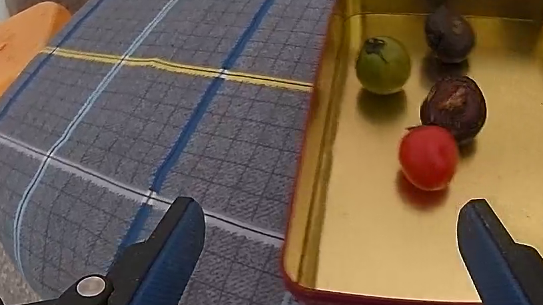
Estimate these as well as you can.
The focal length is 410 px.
**Of two statements, 'the blue-grey plaid cloth near (x=173, y=85) is left of the centre' and 'the blue-grey plaid cloth near (x=173, y=85) is right of the centre', which is false, the first or the second?**
the second

**Would turning the camera left swing it toward or away from the green tomato near (x=384, y=64)?**
away from

**Where, left or right, would the green tomato near (x=384, y=64) be in a left-right mirrored copy of the picture?**
left

